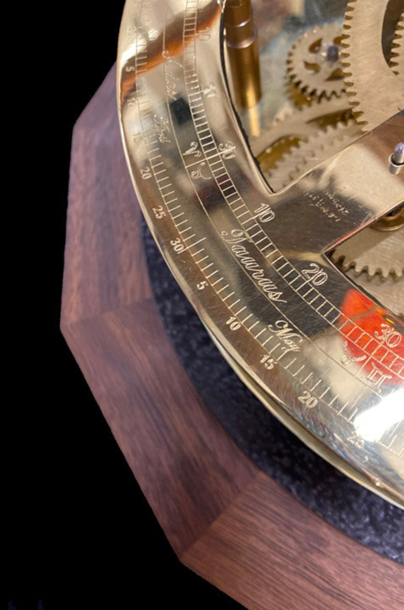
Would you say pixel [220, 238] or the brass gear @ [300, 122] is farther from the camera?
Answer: the brass gear @ [300, 122]
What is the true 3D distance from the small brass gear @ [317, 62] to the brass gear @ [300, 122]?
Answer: 0.5 in
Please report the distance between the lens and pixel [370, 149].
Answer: 6.3 in
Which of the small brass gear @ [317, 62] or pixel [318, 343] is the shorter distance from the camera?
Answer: pixel [318, 343]
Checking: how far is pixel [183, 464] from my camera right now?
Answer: 6.6 in
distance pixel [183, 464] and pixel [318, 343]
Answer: 1.4 in
